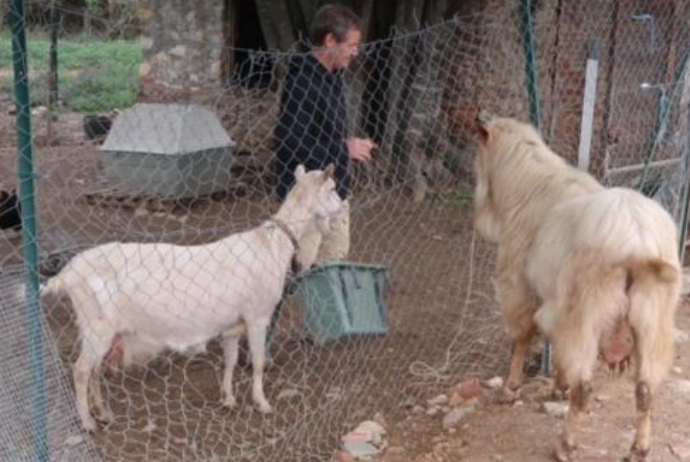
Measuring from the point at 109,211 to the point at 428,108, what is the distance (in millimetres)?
3254

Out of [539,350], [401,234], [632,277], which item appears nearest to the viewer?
[632,277]

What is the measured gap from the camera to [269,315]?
15.3 ft

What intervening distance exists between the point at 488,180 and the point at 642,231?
1.19 metres

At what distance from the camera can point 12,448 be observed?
116 inches

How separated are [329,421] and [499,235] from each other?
1289 mm

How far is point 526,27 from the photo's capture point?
4474 mm

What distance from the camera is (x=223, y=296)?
440cm

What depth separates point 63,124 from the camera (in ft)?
40.4

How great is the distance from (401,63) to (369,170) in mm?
1303

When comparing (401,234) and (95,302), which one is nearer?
(95,302)

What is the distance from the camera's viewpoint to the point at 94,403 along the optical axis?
4519 millimetres

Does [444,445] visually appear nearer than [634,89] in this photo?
Yes

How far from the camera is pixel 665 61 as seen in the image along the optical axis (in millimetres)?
8467

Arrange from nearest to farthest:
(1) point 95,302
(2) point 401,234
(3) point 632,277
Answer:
(3) point 632,277
(1) point 95,302
(2) point 401,234

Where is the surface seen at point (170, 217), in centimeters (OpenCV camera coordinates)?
(-160, -12, 803)

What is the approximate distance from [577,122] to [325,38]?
4953 mm

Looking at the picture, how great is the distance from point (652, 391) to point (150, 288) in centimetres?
229

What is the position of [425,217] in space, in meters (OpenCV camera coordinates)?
(0.75, -0.13, 8.28)

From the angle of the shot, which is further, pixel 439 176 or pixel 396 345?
pixel 439 176

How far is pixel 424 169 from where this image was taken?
28.7 feet

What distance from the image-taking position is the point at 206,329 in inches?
174

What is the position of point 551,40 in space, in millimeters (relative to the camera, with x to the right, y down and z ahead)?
(2026, -1869, 8744)
